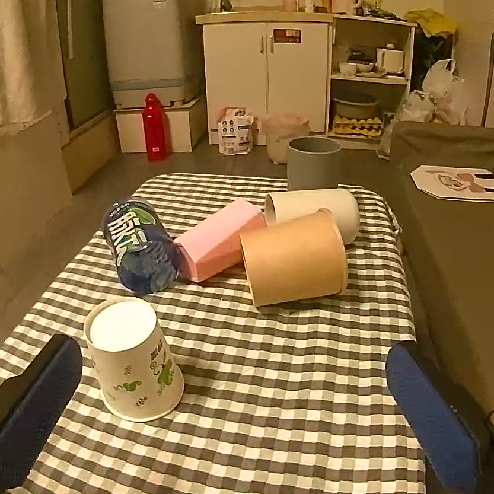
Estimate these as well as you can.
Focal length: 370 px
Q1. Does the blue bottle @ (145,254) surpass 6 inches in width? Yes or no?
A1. No

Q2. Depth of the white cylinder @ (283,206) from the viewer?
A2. Estimated at 15.6 inches.

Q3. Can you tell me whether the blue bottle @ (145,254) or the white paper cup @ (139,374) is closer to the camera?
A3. Closer: the white paper cup

